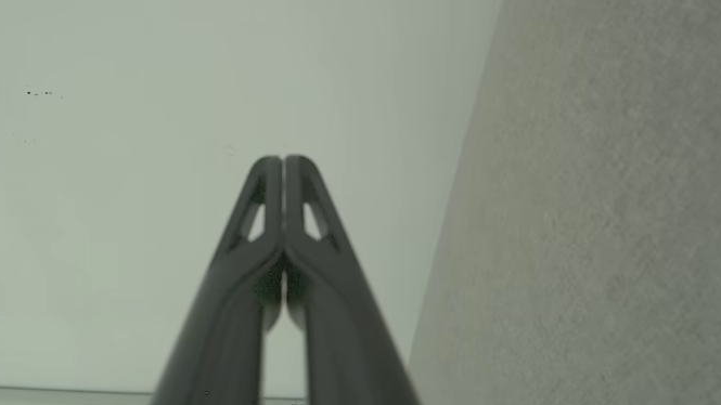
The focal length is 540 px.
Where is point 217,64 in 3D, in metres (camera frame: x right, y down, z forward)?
(-0.171, -0.168, 0.610)

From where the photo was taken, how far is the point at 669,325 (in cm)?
21.6

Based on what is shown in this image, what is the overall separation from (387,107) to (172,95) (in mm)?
272

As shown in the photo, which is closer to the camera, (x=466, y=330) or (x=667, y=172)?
(x=667, y=172)

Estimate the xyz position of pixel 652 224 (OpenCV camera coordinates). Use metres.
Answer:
(0.113, 0.007, 0.224)

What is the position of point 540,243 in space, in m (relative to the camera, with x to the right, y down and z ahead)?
(0.100, 0.021, 0.319)

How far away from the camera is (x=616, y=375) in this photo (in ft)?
0.821

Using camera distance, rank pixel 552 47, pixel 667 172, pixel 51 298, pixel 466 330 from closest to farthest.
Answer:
pixel 667 172 → pixel 552 47 → pixel 466 330 → pixel 51 298

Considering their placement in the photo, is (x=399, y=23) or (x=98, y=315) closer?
(x=399, y=23)

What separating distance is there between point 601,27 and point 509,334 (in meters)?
0.198

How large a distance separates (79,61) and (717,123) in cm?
61.1

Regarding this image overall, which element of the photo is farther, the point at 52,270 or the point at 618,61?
the point at 52,270

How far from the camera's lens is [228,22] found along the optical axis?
22.92 inches

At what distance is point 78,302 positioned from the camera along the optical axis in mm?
822

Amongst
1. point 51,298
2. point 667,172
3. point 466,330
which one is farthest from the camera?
point 51,298

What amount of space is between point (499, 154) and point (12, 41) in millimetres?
547

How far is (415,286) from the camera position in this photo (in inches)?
34.65

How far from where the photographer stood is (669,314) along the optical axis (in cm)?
21.7

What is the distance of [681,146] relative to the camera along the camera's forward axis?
0.206 m

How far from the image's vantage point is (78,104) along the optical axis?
610 mm

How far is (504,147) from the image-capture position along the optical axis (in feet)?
1.220

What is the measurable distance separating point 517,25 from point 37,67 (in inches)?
21.13

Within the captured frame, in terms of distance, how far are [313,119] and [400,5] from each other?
17.7cm
